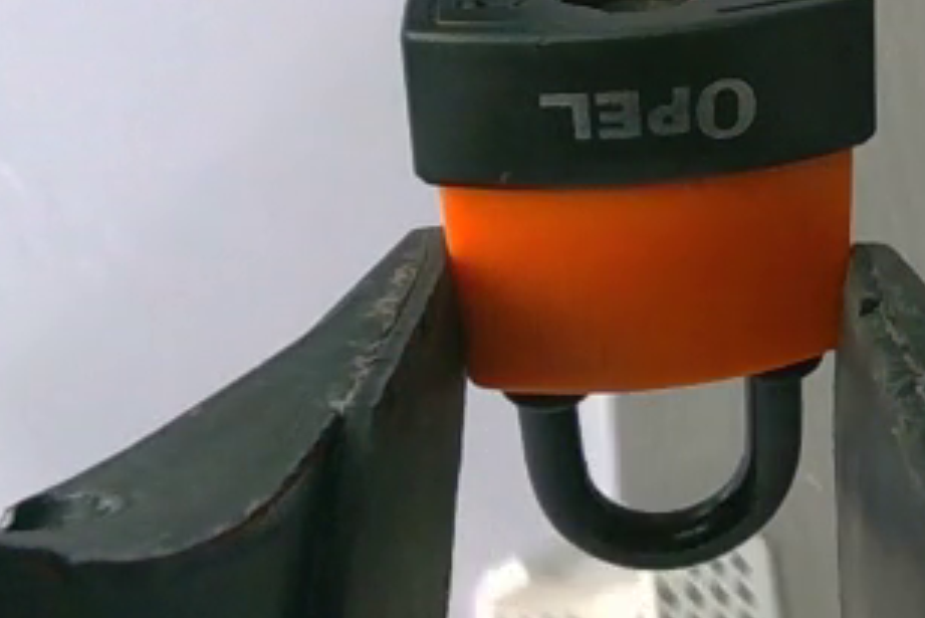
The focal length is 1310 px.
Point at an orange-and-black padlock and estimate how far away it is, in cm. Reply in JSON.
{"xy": [643, 94], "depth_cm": 11.9}
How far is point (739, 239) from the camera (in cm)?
12.7
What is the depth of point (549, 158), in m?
0.121
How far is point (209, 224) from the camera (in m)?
0.821
